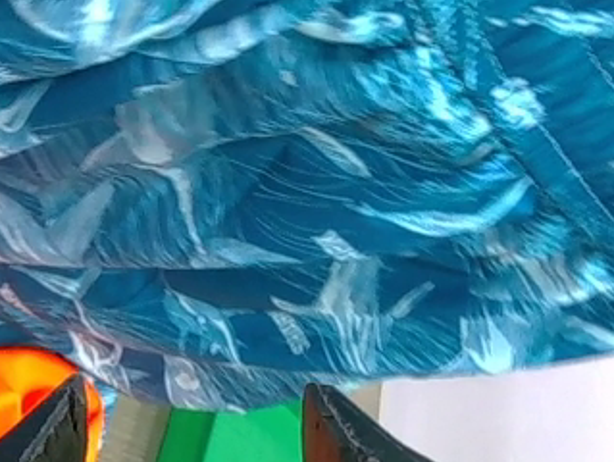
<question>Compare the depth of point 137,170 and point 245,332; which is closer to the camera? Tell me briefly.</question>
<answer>Point 137,170 is nearer the lens.</answer>
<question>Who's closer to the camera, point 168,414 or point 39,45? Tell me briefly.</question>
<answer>Point 39,45 is closer to the camera.</answer>
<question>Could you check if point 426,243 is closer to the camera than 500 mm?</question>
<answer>yes</answer>
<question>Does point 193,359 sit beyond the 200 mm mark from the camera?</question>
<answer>yes</answer>
